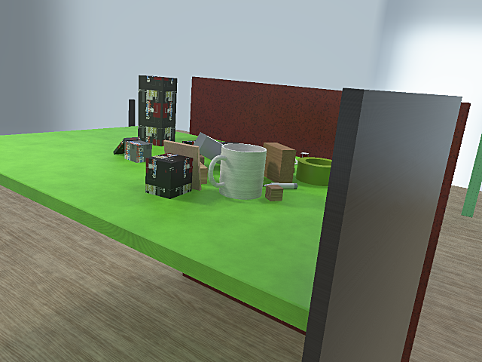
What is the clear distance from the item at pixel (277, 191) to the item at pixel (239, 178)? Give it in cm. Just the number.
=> 0.9
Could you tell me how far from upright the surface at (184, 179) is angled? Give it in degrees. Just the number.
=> 0
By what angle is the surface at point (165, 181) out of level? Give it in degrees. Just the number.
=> 90
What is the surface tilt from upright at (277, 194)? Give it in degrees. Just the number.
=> 0
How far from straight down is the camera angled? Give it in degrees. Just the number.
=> 75
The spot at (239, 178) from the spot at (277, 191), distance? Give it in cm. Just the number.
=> 8.5
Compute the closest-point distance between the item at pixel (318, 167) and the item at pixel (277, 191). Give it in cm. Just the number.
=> 15.7
